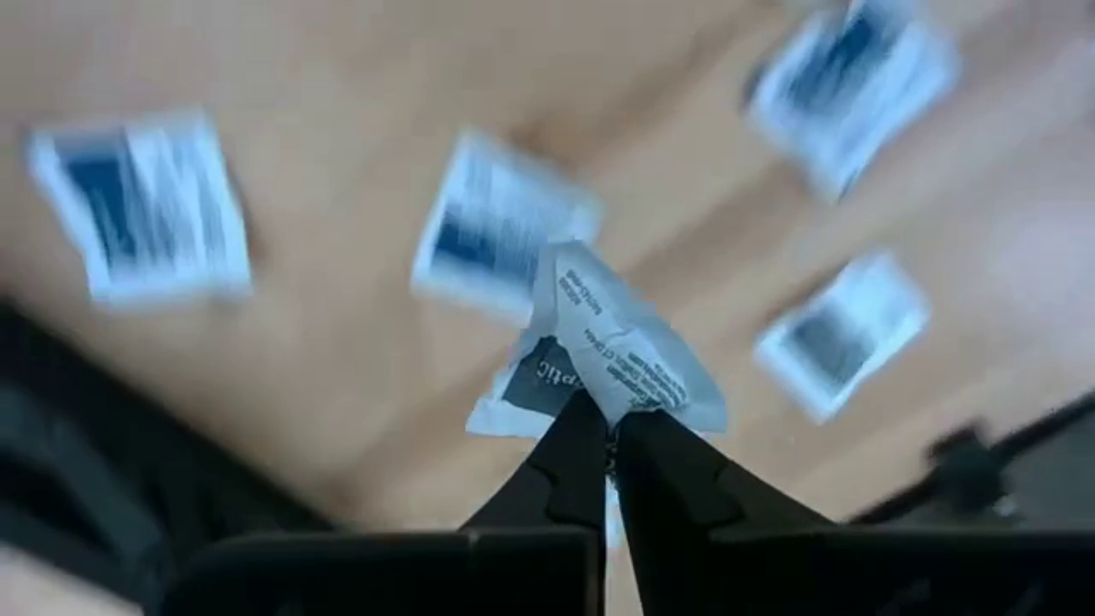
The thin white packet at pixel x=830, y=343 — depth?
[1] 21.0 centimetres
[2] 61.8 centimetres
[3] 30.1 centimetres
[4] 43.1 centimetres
1
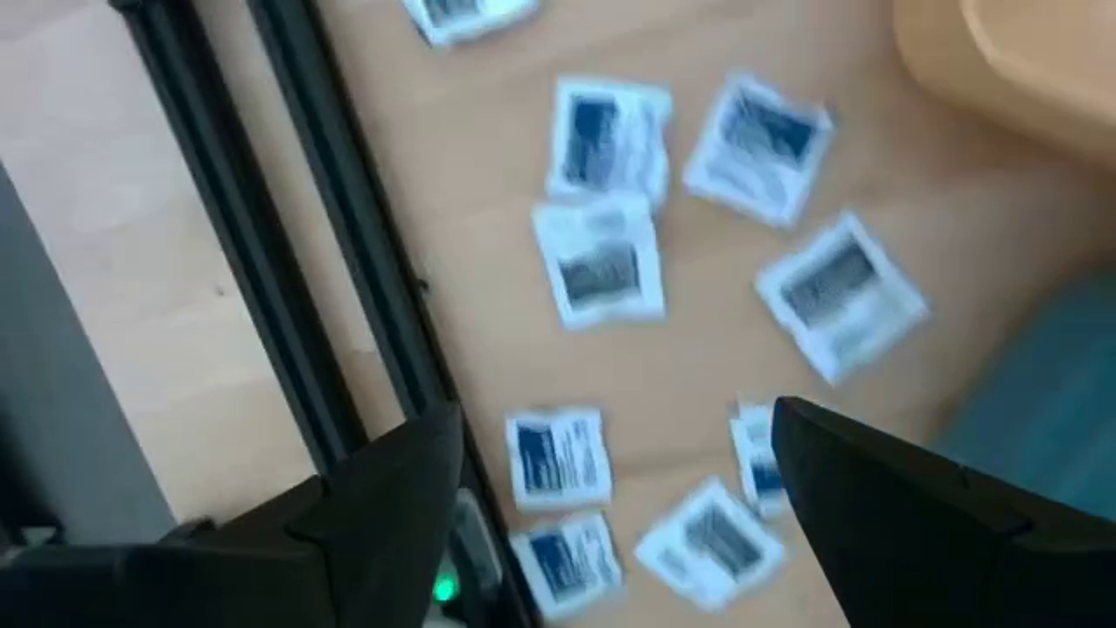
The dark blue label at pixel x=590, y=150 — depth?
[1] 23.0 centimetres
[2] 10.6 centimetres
1
